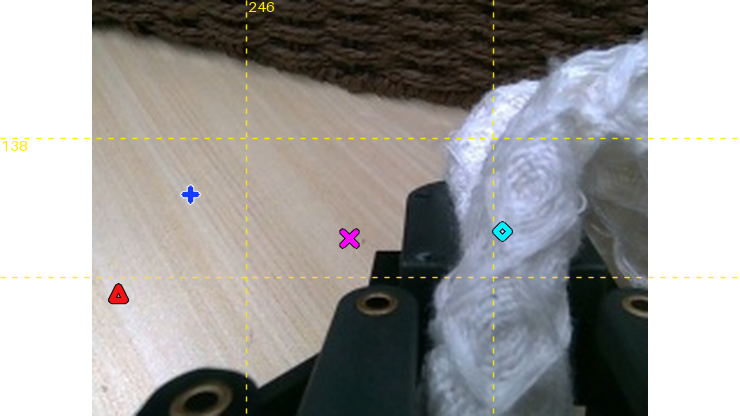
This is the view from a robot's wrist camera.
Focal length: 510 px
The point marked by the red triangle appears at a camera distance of 172mm.
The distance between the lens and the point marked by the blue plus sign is 191mm.
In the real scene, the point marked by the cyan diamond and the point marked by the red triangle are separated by 144mm, point to point.
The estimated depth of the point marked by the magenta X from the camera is 179mm.
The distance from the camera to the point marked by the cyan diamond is 68mm.
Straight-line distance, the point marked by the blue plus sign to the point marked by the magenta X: 60mm.
